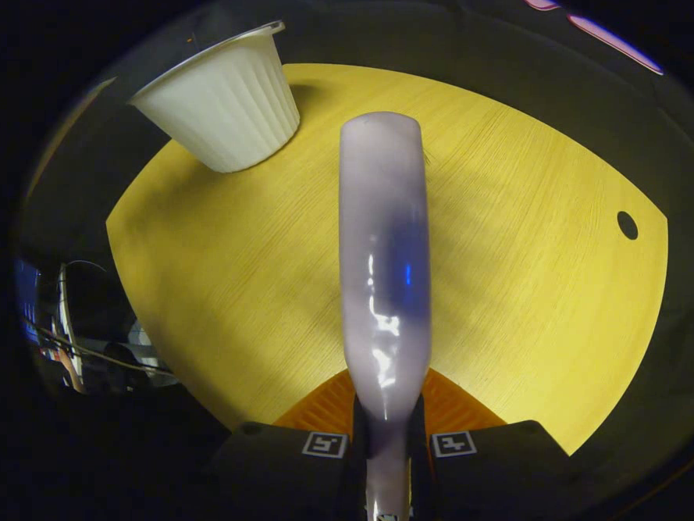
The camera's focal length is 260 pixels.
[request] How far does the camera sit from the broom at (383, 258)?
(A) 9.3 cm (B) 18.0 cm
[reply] A
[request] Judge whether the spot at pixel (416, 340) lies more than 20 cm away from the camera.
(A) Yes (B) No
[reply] B
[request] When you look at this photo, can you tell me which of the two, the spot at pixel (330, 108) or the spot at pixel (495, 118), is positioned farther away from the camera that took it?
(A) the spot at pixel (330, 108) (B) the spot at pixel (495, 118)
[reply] A
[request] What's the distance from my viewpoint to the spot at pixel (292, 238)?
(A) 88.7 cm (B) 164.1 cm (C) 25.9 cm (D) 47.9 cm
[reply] C
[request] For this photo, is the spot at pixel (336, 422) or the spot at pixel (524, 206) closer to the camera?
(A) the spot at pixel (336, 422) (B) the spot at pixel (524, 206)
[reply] A
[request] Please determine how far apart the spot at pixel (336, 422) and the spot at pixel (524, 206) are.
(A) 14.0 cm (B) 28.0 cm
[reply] B
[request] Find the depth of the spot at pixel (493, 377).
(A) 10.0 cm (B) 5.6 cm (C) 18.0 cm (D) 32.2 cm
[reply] C
